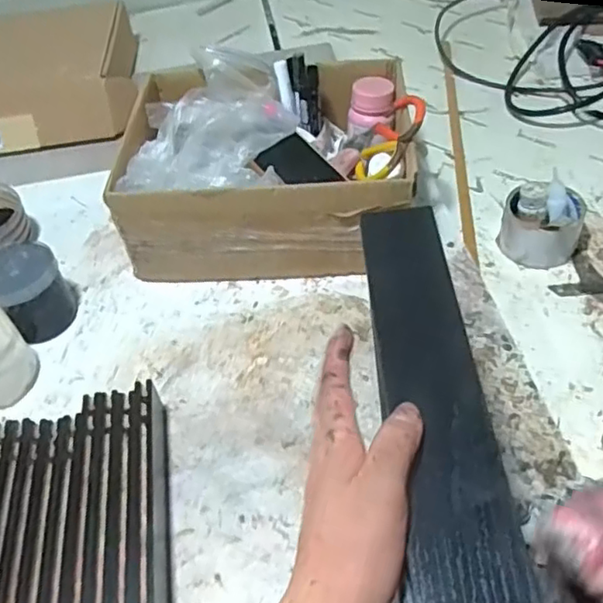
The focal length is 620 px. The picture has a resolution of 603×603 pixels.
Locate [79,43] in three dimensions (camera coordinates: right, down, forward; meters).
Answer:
(-0.429, -0.498, 1.191)

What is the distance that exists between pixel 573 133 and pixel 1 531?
82.3 centimetres

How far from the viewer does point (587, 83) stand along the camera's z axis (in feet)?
3.076

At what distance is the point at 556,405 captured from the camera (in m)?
0.569

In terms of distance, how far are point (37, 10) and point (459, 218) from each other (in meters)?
0.909

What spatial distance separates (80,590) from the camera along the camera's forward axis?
1.414ft

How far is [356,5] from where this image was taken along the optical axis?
118.0cm

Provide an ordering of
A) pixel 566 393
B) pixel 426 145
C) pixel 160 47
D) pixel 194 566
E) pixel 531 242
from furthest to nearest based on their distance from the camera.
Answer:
pixel 160 47 > pixel 426 145 > pixel 531 242 > pixel 566 393 > pixel 194 566

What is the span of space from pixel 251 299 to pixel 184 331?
0.080 m

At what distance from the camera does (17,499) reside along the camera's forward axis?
1.579 feet

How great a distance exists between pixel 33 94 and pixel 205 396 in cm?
83.3

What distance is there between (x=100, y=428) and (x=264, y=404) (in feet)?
0.485

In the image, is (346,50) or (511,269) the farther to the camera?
(346,50)

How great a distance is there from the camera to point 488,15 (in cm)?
108.8

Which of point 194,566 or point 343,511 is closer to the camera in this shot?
point 343,511

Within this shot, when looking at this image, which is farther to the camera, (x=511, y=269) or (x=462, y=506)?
(x=511, y=269)

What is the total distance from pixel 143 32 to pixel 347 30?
39.6 centimetres

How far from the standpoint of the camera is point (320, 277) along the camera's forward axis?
692 millimetres

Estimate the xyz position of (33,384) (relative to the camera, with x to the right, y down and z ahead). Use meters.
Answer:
(-0.273, 0.084, 0.628)

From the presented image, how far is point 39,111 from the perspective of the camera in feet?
3.783

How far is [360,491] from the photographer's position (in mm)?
266

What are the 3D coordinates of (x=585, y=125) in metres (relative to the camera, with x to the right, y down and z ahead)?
(0.400, -0.247, 0.869)

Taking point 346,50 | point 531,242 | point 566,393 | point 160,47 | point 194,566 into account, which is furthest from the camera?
point 160,47
